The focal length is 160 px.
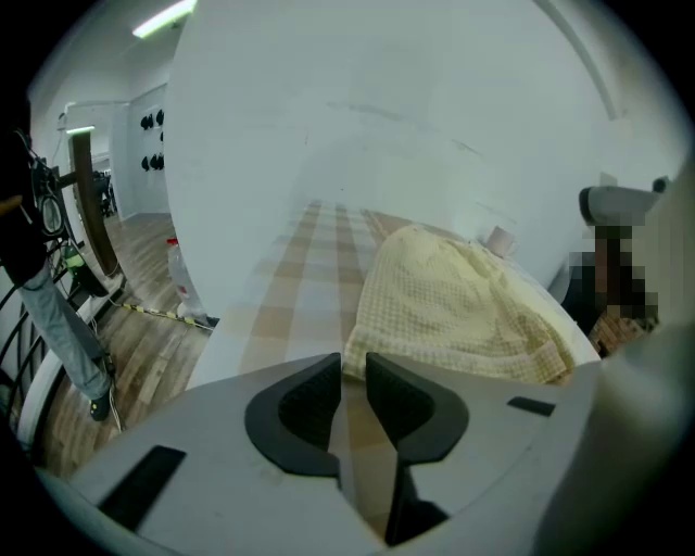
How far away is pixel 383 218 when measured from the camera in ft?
1.430

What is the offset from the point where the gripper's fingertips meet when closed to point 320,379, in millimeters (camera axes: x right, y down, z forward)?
(-24, 2, -32)

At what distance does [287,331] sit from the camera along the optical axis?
12.1 cm

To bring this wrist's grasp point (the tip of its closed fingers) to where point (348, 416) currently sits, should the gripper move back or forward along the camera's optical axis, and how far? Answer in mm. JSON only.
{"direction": "back", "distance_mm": 27}

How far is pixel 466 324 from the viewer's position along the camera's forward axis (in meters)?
0.151

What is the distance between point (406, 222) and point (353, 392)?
46.8 cm

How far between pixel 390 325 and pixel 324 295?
0.070 metres

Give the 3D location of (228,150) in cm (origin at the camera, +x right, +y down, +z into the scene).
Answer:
(-35.5, -36.9, 34.1)

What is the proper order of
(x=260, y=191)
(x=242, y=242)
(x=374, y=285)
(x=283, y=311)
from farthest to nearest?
1. (x=242, y=242)
2. (x=260, y=191)
3. (x=374, y=285)
4. (x=283, y=311)

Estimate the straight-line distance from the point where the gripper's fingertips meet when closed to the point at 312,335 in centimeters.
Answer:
4.1

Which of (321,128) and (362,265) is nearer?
(362,265)

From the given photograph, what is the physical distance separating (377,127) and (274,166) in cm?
30.4

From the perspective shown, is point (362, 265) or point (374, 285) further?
point (362, 265)

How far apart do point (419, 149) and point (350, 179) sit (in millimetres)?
223

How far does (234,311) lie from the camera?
12.2 centimetres

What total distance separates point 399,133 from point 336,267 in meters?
0.438

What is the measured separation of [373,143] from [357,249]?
342 mm

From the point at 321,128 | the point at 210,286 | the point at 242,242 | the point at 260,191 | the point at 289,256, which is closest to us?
the point at 289,256

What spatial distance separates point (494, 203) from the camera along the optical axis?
0.466m

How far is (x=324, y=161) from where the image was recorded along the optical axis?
39.5 cm

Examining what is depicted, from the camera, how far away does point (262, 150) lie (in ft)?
1.177

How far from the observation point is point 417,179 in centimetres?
43.1

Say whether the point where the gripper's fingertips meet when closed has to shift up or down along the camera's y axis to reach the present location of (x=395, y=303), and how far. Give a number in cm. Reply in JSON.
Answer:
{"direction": "up", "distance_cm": 2.6}

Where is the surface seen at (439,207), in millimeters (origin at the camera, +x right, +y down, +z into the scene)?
(296, -228, 483)

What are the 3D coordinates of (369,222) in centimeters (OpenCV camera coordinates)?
(4.7, -13.2, 38.3)

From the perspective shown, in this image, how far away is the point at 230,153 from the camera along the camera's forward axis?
34.8 cm

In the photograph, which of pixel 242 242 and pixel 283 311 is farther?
pixel 242 242
